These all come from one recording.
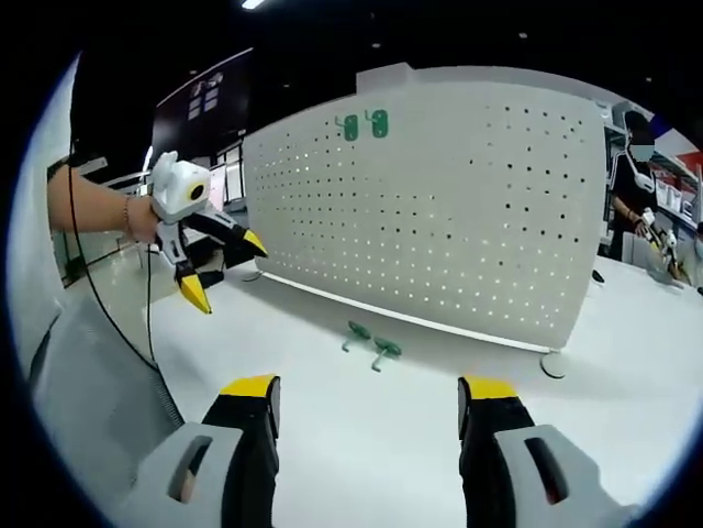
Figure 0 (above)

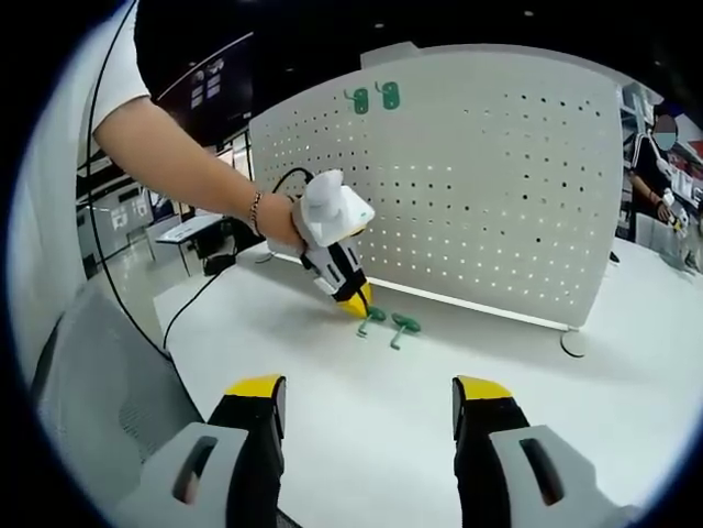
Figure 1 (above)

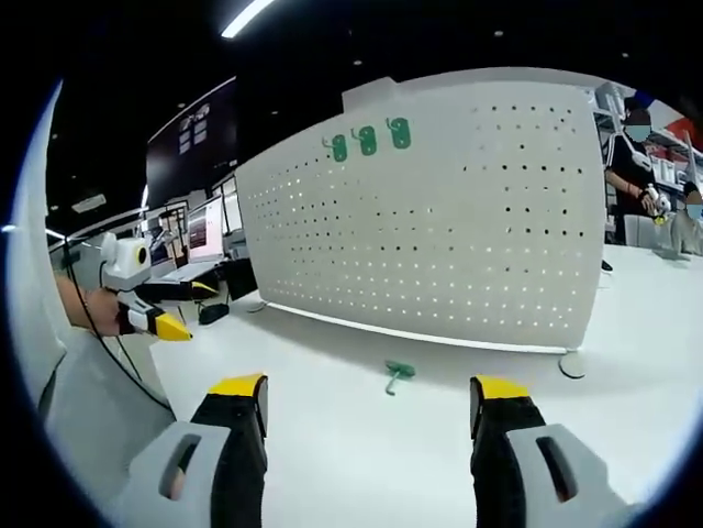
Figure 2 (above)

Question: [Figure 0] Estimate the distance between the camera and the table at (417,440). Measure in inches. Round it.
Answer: 7 inches

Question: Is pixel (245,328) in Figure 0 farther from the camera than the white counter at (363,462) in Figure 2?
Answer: yes

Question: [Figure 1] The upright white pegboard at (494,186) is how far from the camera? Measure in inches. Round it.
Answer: 10 inches

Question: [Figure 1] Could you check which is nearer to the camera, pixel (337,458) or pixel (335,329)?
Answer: pixel (337,458)

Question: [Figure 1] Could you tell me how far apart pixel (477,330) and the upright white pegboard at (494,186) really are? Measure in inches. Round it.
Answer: 8 inches

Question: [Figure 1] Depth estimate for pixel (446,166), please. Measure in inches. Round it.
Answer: 11 inches

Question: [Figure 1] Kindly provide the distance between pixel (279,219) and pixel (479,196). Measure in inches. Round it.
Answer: 10 inches

